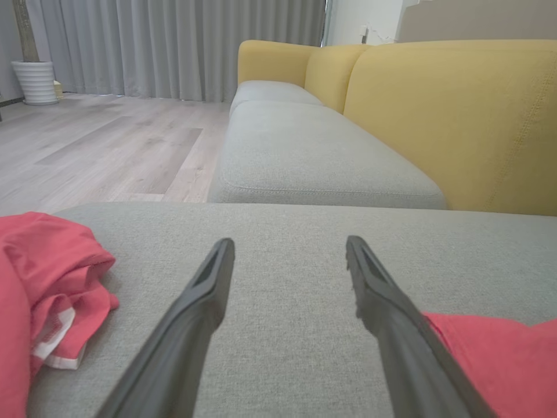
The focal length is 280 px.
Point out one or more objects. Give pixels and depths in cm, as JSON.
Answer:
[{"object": "folded garment", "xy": [549, 360], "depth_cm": 15.5}]

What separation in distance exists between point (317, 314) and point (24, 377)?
0.208m

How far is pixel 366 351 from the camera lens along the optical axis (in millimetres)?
217

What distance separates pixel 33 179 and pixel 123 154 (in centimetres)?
47.9

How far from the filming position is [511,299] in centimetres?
27.2

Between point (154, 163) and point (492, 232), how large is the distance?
1.581m

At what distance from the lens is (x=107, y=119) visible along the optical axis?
240.0 centimetres

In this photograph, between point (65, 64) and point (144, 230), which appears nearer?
point (144, 230)

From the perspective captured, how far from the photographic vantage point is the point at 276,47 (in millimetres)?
2618

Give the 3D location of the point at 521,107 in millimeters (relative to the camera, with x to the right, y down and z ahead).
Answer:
(491, -206, 545)

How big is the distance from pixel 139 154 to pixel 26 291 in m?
1.662

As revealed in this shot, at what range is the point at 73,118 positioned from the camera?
2.366m

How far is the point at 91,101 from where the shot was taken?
3050mm

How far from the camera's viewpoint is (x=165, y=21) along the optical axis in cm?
317.6

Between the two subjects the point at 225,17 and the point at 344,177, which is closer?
the point at 344,177

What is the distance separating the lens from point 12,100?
261.6cm

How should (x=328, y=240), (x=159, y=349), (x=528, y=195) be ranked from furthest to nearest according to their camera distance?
(x=528, y=195)
(x=328, y=240)
(x=159, y=349)

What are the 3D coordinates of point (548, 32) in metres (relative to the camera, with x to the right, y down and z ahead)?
(0.779, -0.513, 0.765)
